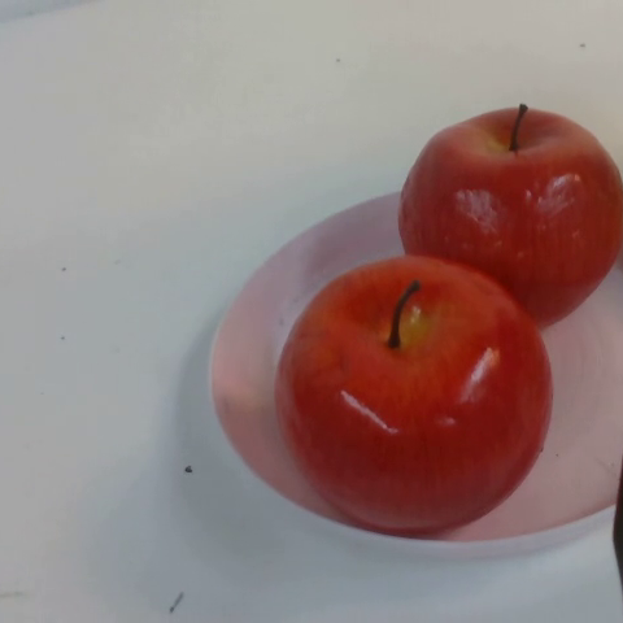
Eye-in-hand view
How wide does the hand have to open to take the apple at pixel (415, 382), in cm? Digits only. 8.0
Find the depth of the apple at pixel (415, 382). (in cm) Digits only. 20.8
